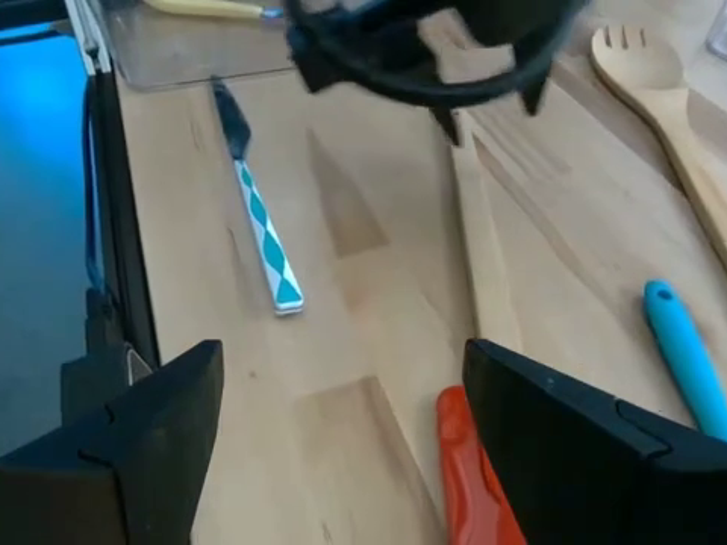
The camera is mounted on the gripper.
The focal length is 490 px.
**In the direction the gripper is pointing, how far off is the pale wooden utensil handle at <471, 212>?**
About 18.6 cm.

**In the direction the gripper is pointing, how far off is the teal-and-white handle at <264, 242>?**
About 15.9 cm.

**Left/right offset of the pale wooden utensil handle at <471, 212> with respect to the end effector?**
Right by 8.8 cm.

**Sighting down the gripper, is the teal-and-white handle at <264, 242> within 2 cm of that line? Answer yes or no.**
No.

